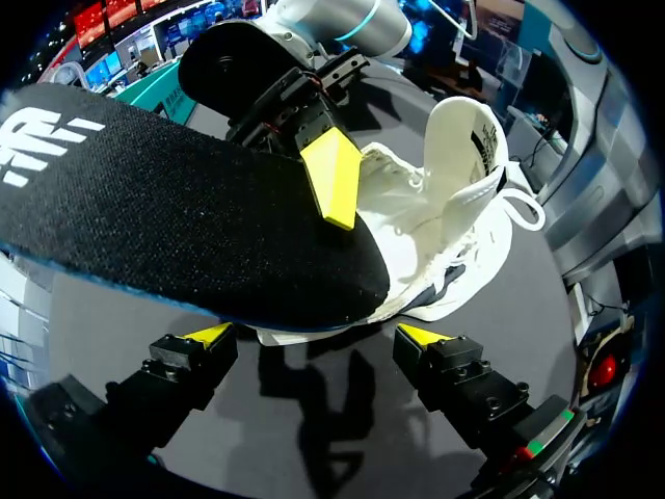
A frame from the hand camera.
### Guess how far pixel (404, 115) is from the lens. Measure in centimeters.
about 35.4 cm

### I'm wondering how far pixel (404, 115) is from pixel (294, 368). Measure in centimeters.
about 44.6 cm

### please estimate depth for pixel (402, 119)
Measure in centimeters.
about 34.7 cm

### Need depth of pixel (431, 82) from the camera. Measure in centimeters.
about 238.9 cm

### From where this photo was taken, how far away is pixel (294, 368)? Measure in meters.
about 0.168 m

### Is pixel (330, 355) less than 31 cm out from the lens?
yes

